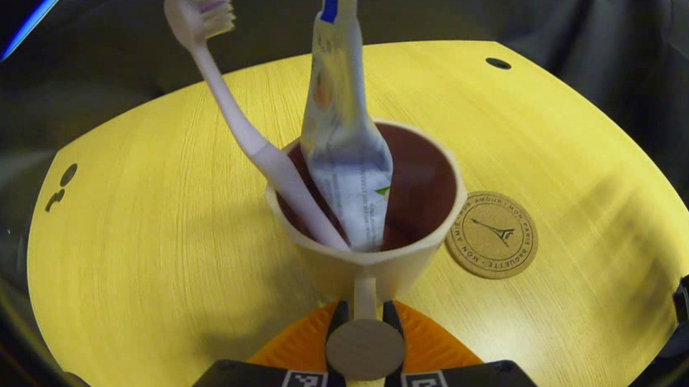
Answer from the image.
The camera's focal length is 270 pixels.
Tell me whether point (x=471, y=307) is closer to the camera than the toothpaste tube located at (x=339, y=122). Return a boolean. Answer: False
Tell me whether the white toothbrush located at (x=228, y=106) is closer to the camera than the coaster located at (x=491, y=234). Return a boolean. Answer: True
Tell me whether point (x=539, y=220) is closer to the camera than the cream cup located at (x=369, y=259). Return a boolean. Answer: False
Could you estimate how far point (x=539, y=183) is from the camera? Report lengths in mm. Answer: Approximately 224 millimeters.
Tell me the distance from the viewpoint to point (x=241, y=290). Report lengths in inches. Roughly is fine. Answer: Approximately 7 inches.
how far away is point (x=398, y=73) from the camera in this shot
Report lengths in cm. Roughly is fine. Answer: Approximately 35 centimeters.
